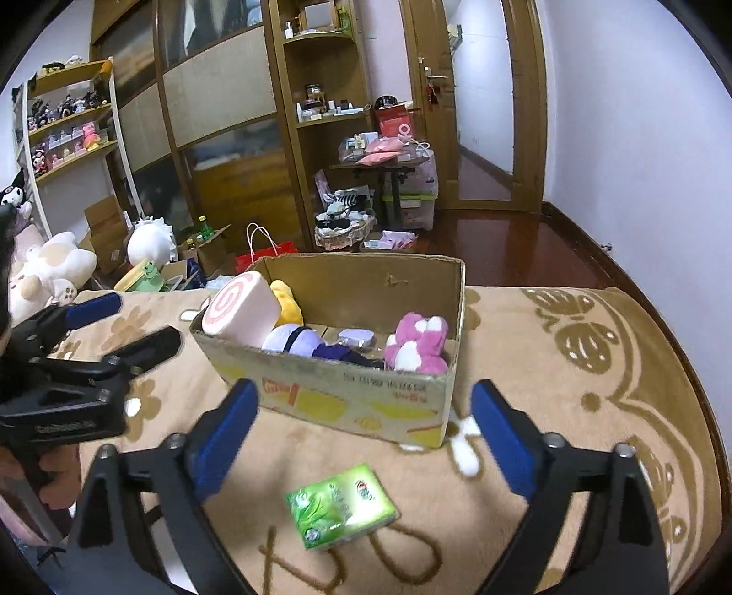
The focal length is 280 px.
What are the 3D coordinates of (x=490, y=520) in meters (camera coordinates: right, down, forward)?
(0.099, 0.172, 0.158)

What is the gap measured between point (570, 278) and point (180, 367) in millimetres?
1544

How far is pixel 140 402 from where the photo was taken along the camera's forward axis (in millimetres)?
293

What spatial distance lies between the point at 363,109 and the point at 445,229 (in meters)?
0.85

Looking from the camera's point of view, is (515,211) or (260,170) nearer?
(260,170)

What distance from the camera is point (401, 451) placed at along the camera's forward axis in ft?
0.75

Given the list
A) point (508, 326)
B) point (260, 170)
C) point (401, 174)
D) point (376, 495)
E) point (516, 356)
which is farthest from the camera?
point (260, 170)

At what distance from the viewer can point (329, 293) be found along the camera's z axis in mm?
336

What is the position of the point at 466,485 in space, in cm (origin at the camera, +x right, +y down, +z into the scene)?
(8.5, 15.2, 18.9)

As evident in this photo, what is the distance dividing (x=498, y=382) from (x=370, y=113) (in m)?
1.45

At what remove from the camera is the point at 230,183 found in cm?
130.7

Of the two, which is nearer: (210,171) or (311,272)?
(311,272)

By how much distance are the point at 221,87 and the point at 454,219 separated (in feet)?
5.18

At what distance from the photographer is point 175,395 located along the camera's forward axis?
11.95 inches

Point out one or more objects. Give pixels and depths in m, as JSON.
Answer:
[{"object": "green plastic-wrapped tissue pack", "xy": [343, 506], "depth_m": 0.168}, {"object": "tan patterned bed blanket", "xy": [572, 412], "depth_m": 0.207}]

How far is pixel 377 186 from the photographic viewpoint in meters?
1.46

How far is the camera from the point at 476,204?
70.67 inches

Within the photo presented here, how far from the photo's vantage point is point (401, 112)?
1.30m
